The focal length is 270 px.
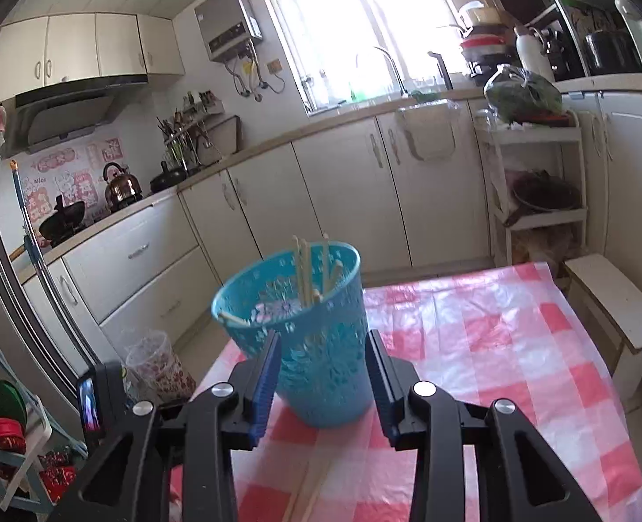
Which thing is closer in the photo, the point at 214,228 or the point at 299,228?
the point at 299,228

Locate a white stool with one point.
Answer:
(611,299)

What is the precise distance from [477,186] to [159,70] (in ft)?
6.70

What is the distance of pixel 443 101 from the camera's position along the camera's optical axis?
70.4cm

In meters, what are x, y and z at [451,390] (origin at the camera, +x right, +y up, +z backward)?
(0.133, -0.131, -0.231)

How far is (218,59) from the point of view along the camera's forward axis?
1.30 meters

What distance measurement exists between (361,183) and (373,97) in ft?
2.37

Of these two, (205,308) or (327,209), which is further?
(205,308)

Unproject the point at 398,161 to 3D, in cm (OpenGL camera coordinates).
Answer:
(29.5, 38.5, -96.7)

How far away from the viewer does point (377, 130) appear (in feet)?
3.08

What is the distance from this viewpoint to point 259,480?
0.20 m

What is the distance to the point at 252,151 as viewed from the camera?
3.703ft

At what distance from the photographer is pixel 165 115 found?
160.5 centimetres

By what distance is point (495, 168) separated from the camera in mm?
737

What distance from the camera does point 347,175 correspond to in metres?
1.06

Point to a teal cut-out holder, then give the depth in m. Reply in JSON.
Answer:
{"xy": [306, 330], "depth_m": 0.179}

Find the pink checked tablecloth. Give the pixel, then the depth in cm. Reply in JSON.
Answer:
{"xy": [501, 352], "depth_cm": 24.3}

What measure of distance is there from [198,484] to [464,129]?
3.610 ft

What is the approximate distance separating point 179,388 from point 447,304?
3.283 feet

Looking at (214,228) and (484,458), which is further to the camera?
(214,228)
